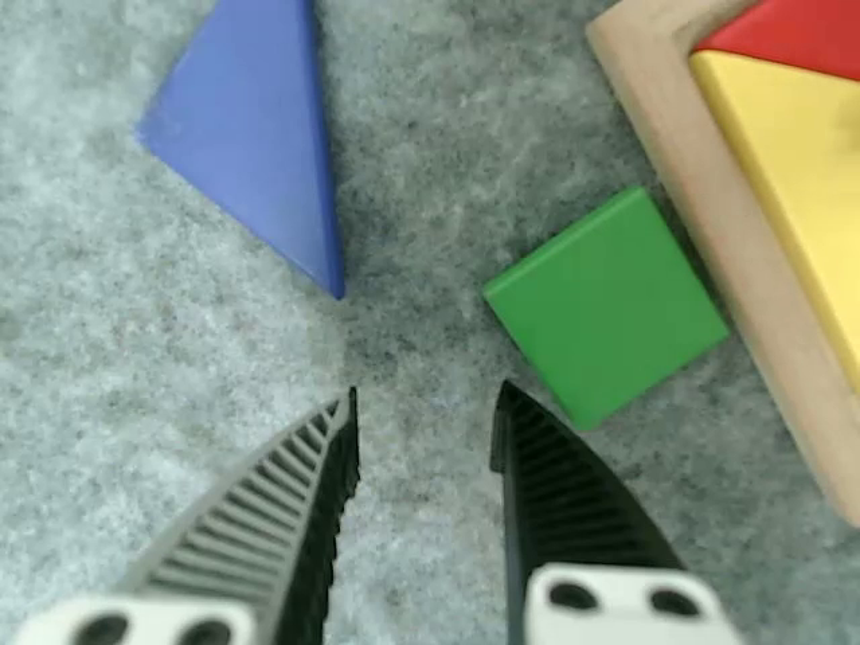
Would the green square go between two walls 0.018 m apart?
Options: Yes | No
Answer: No
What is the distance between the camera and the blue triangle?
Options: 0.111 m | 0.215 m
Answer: 0.111 m
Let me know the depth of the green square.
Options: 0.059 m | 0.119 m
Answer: 0.119 m
